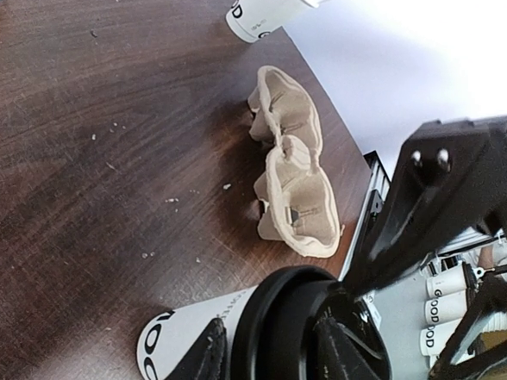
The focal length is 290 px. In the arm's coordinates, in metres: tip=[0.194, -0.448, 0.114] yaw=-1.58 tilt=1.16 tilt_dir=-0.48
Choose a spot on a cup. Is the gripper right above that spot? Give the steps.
Cup: at (272, 1)
Going straight down, the gripper lands at: (272, 332)
Gap right in the image ≈ 0.040 m
Gap up in the image ≈ 0.361 m
Image right, in the arm's axes = (cos(yaw), sin(yaw)) = (cos(-1.58), sin(-1.58)) = (-0.009, -1.000)
Image up, in the arm's axes = (-sin(yaw), cos(yaw)) = (1.000, -0.009)
Move = gap right × image right + gap up × image up = 0.040 × (-0.009, -1.000) + 0.361 × (1.000, -0.009) = (0.361, -0.043) m
Target = tip + move = (0.194, -0.448) + (0.361, -0.043) = (0.555, -0.491) m
Length of the move = √(0.361² + (-0.043)²) = 0.364 m
Lined up (within 0.02 m)? 0.364 ≥ 0.02, so no
